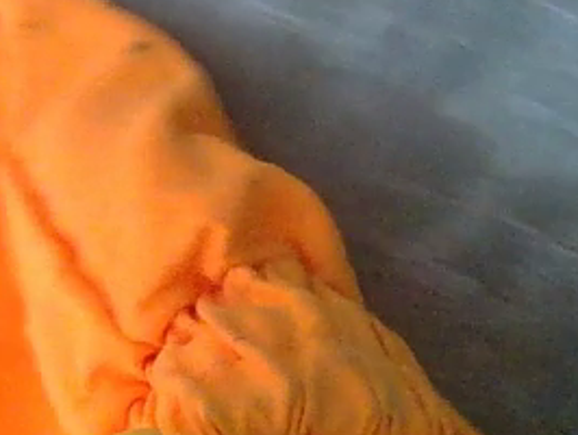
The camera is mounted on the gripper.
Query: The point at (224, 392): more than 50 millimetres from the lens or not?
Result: yes
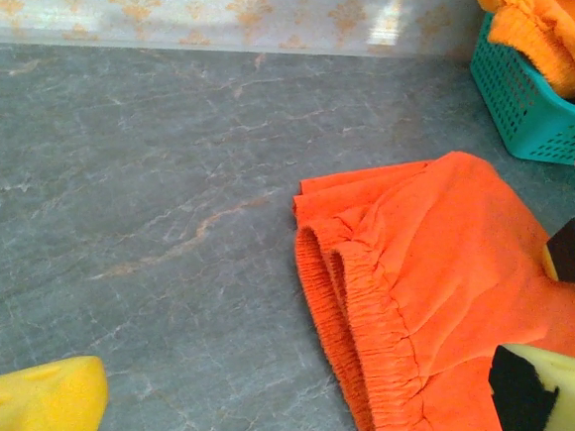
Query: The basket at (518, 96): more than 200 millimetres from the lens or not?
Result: yes
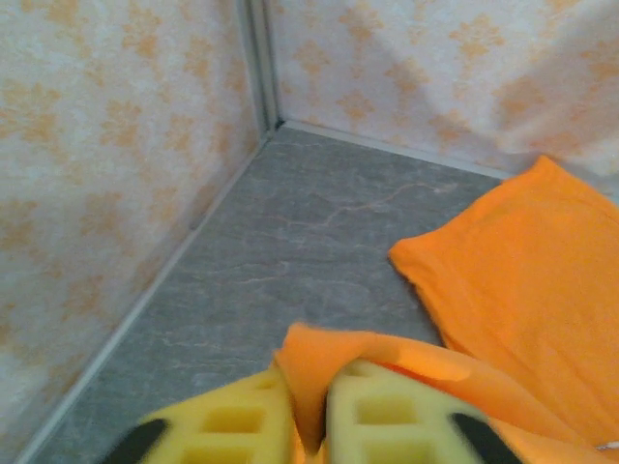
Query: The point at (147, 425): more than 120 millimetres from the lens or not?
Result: no
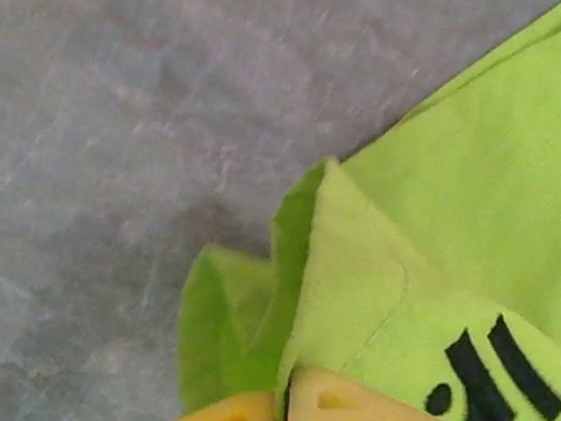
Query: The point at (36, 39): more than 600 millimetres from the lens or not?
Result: no
